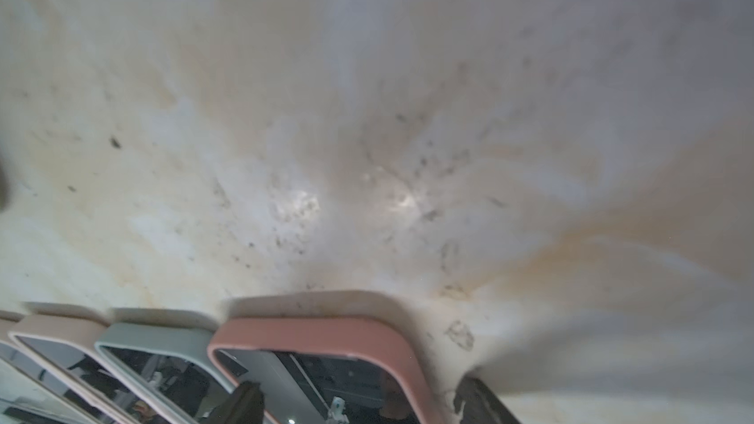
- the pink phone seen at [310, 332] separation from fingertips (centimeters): 2.4
